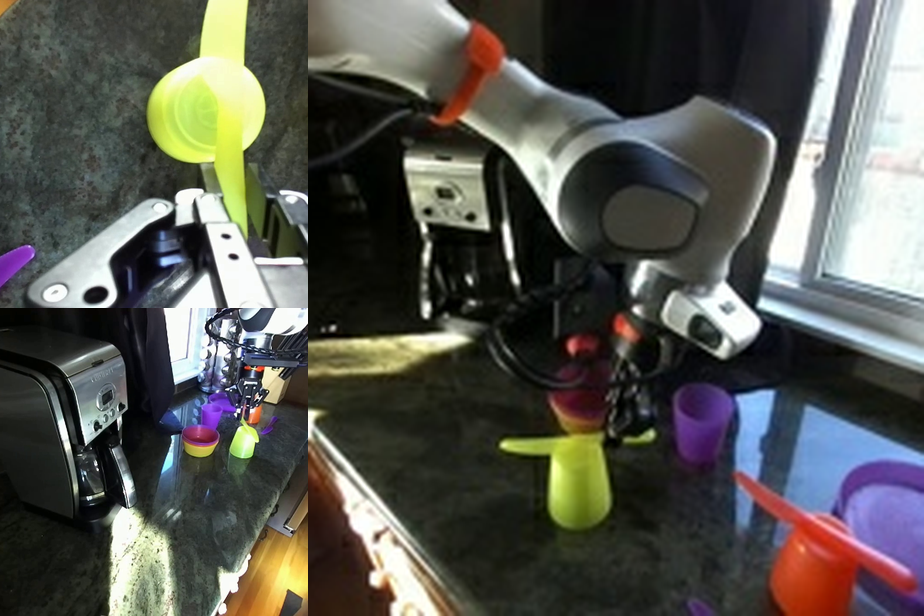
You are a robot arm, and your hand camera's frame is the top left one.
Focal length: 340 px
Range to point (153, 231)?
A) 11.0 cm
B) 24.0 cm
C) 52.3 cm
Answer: A) 11.0 cm
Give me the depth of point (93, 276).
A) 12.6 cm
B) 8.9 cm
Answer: B) 8.9 cm
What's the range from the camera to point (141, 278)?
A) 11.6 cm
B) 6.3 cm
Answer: A) 11.6 cm
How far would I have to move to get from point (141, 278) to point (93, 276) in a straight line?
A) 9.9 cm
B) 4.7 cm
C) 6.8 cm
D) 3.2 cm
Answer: D) 3.2 cm
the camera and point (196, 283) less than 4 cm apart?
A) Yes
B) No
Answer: B) No
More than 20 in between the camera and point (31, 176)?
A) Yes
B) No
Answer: B) No
